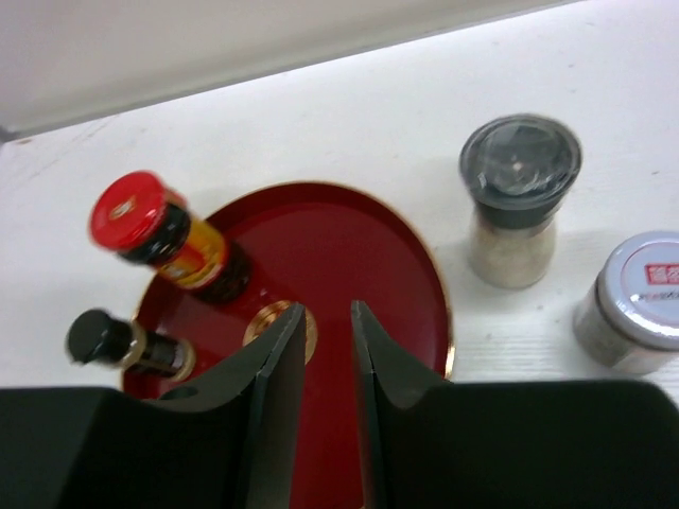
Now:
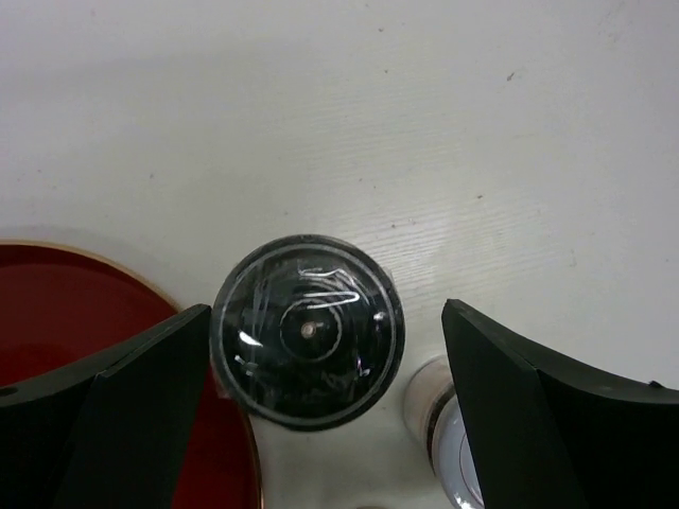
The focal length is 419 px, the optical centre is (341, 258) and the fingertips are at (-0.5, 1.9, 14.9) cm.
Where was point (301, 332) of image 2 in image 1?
[513, 166]
